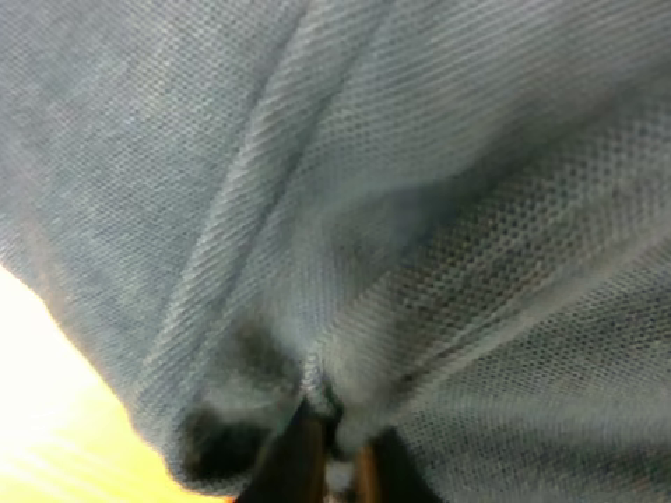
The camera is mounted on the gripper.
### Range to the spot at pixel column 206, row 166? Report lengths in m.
around 0.086 m

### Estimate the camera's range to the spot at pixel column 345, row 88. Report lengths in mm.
around 77 mm

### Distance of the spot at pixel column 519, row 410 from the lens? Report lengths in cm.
around 9.4 cm

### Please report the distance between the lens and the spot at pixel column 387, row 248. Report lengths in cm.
around 8.6 cm

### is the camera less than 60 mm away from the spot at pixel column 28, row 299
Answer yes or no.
no

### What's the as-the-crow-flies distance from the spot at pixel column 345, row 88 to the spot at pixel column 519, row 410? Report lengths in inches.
around 2.9 in

